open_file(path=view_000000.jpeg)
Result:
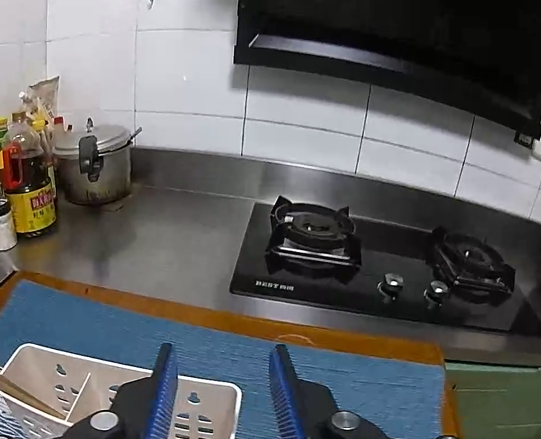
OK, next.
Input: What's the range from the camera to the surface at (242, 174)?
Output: 40.1 inches
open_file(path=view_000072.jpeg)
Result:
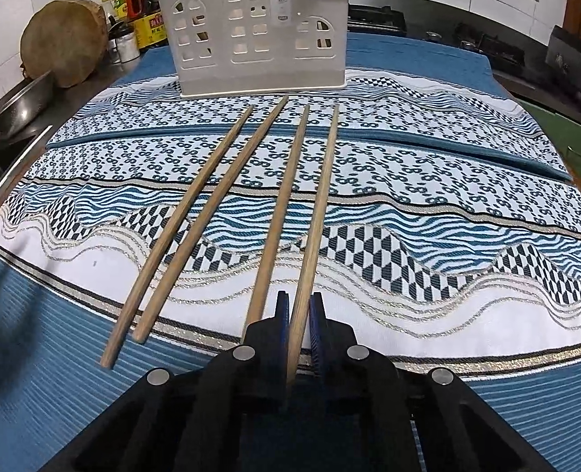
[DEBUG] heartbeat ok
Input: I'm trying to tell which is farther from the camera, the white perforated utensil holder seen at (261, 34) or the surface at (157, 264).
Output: The white perforated utensil holder seen at (261, 34)
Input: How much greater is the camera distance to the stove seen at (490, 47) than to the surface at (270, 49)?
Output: 12.3 inches
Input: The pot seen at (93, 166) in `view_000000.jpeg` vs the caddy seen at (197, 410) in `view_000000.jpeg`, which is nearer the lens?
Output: The caddy
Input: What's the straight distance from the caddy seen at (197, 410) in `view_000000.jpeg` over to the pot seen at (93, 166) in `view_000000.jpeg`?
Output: 24.9 inches
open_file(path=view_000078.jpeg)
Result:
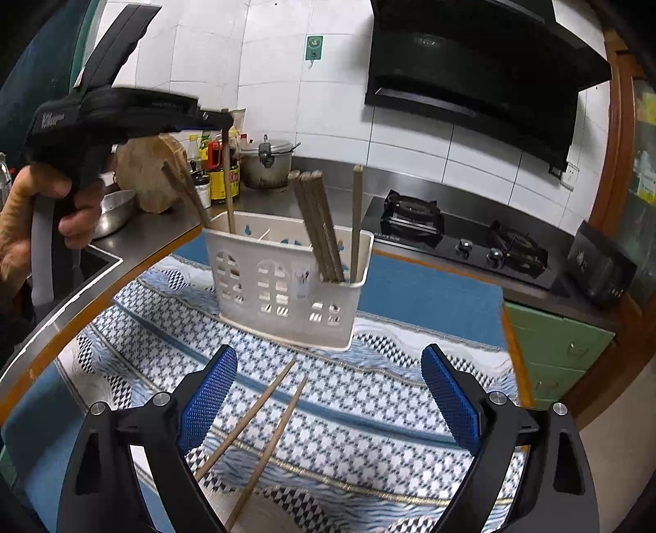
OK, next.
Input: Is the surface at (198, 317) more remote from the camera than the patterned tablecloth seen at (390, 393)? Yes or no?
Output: Yes
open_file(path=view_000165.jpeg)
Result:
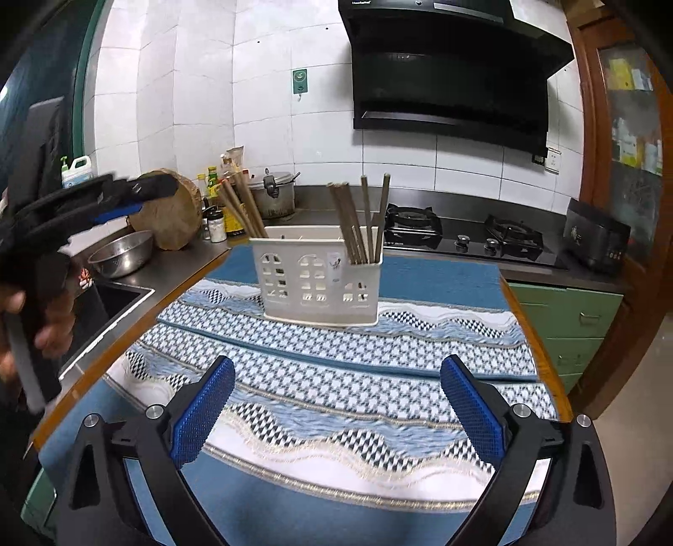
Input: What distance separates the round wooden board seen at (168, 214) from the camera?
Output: 29.2 inches
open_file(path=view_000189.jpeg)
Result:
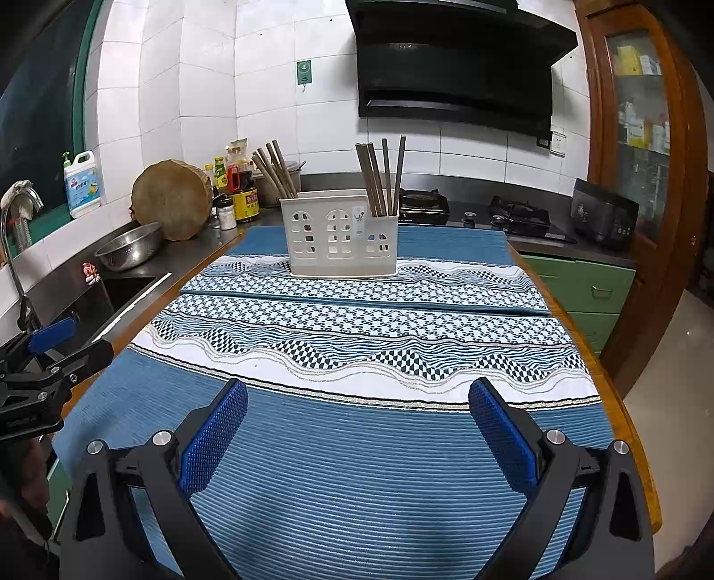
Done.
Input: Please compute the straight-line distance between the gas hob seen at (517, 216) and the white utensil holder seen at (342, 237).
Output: 32.8 inches
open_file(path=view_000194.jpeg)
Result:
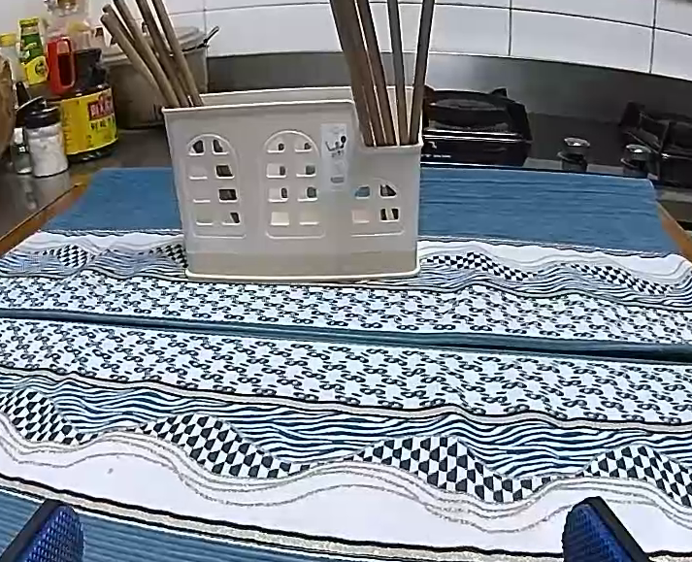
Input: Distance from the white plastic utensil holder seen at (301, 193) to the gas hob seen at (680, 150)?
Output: 32.3 inches
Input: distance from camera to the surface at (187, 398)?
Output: 13.8 inches
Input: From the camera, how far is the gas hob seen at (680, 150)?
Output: 37.0 inches
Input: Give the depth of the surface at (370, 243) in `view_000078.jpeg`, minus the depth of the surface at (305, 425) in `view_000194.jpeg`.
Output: -2.1 inches
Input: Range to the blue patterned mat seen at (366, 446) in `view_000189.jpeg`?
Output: 8.7 inches
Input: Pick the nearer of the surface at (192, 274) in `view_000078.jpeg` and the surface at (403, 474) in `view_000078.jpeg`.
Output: The surface at (403, 474) in `view_000078.jpeg`
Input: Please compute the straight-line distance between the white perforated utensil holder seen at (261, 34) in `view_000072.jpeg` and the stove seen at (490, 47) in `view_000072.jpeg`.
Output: 32.7 inches
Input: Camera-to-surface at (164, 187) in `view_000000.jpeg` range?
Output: 41.0 inches
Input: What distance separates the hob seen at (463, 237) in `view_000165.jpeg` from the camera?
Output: 29.9 inches
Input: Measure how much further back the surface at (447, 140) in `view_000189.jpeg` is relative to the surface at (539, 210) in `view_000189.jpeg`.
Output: 6.4 inches
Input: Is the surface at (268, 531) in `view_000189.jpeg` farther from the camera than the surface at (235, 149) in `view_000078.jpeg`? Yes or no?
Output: No
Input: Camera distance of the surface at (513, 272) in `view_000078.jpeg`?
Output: 24.0 inches
